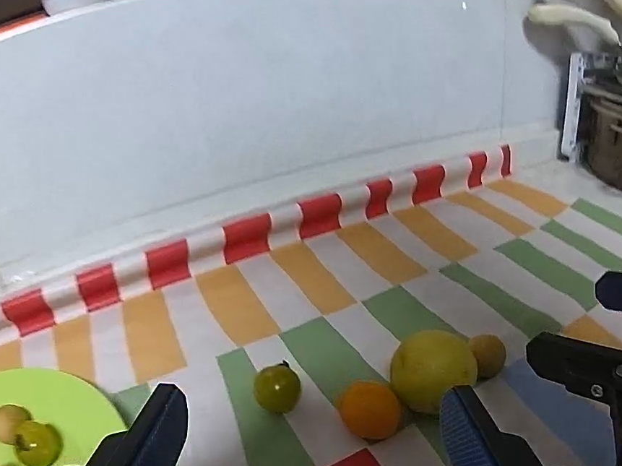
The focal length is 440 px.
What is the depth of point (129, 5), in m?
0.272
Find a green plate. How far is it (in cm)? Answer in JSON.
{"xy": [59, 399], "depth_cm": 25.2}
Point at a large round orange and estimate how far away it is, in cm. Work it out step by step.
Position in the image: (368, 406)
Opposite edges: (338, 410), (401, 410)
Apparent size = 401 - 338 = 63 px
True size: about 3.4 cm
Distance = focal length * true size / apparent size = 440 * 3.4 / 63 = 23.7 cm
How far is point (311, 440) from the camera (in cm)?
23.9
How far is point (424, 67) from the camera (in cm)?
42.4
